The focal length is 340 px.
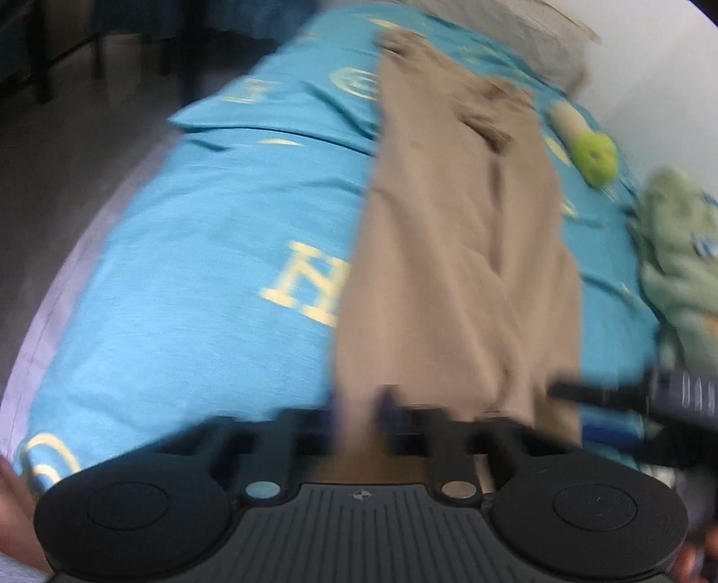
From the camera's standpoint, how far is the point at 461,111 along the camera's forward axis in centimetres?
33.4

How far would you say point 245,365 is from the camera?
6.22 inches

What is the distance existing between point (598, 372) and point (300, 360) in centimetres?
27.1

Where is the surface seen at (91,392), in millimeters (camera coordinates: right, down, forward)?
(-140, 41, 126)

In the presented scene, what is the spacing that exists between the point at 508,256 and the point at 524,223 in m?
0.059

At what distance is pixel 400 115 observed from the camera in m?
0.270

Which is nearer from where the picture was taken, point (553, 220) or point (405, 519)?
point (405, 519)

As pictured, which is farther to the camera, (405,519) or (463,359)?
(463,359)

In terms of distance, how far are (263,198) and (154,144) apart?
752mm

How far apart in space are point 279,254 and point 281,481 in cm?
14.8

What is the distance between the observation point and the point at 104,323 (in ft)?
0.486

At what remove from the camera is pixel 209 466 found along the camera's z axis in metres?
0.064

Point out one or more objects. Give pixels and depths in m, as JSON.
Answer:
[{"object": "green ball", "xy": [595, 157], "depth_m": 0.465}]

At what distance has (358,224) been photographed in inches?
8.32

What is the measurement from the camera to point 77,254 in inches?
19.58

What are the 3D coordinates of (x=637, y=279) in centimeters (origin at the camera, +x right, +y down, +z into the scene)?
(46.5, -5.6, 42.2)

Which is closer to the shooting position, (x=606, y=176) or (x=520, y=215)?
(x=520, y=215)

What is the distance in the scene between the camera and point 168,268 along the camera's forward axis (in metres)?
0.170
